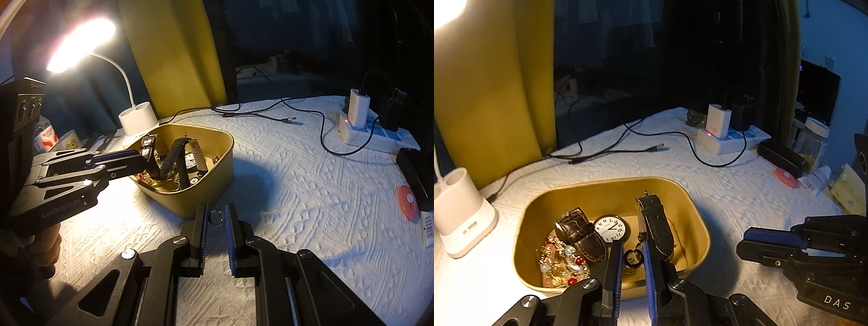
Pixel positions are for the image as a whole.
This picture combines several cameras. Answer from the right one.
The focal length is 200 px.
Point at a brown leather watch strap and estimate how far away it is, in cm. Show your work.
Position in the image: (580, 233)
Edge pixels: (572, 246), (595, 228)
Span in pixels = √((595 - 572)² + (246 - 228)²) = 29 px
True span ≈ 2.2 cm
Distance = focal length × true span / span in pixels = 200 × 2.2 / 29 = 15.2 cm
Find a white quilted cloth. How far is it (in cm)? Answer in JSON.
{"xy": [726, 188], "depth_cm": 28.2}
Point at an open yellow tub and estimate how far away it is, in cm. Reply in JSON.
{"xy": [694, 219], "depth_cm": 17.4}
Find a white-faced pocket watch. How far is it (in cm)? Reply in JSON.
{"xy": [610, 228], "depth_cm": 21.5}
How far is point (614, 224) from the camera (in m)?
0.219
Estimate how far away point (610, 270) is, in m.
0.089
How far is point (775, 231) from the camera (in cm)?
13.2
